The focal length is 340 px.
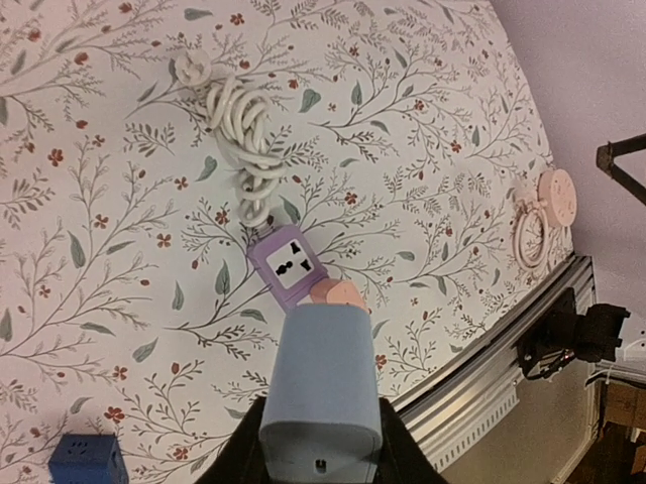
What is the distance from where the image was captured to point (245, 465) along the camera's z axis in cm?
6.1

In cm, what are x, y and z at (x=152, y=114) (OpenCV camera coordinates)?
(-15.9, -11.6, 28.7)

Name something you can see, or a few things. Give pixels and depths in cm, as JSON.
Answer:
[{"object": "peach plug", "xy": [338, 292], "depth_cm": 27.4}, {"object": "light blue plug", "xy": [323, 383], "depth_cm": 7.3}, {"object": "strip", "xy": [290, 264], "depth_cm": 30.3}]

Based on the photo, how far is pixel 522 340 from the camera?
1.513 ft

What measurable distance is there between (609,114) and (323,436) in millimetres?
700

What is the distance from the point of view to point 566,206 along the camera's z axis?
0.49 m

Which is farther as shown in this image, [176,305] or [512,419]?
[512,419]

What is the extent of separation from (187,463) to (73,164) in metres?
0.31

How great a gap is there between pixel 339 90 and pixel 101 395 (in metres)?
0.40

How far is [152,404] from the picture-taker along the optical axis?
0.904ft

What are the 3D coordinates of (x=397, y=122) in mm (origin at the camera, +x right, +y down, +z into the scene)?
(92, -137, 390)

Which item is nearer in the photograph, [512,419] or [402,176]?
[402,176]

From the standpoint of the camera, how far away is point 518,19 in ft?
1.71

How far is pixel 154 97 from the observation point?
11.32 inches

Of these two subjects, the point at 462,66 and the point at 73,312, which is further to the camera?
the point at 462,66

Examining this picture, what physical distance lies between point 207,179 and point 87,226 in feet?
0.40

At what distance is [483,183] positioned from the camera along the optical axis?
44.4cm

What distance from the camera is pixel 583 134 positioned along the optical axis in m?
0.51
